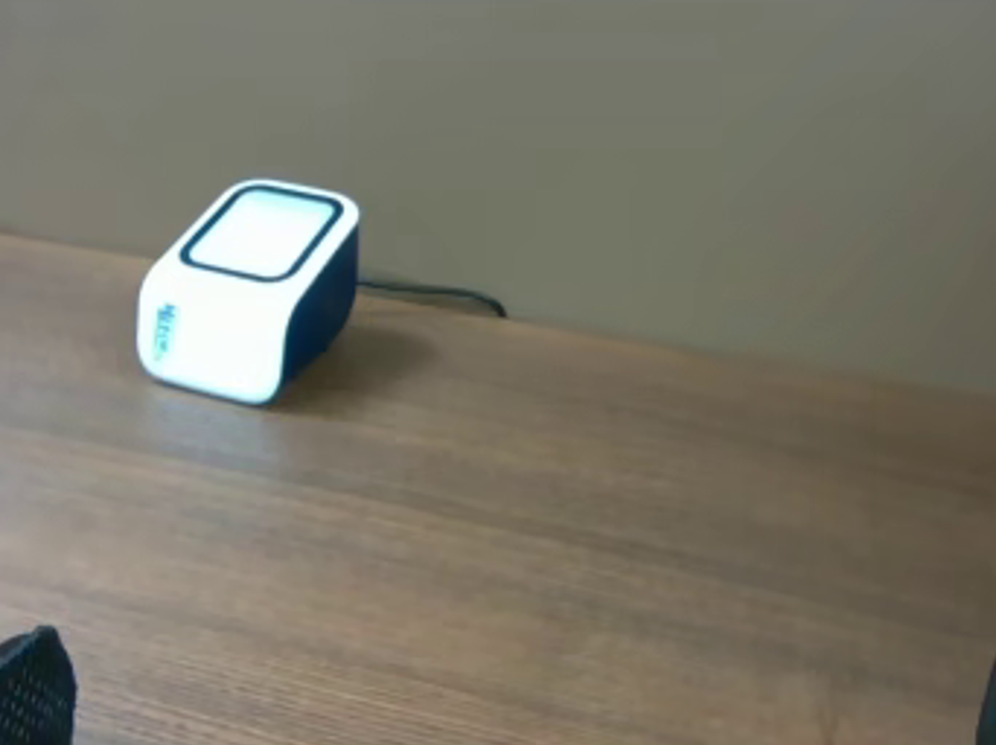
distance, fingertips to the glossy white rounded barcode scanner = 43.2 cm
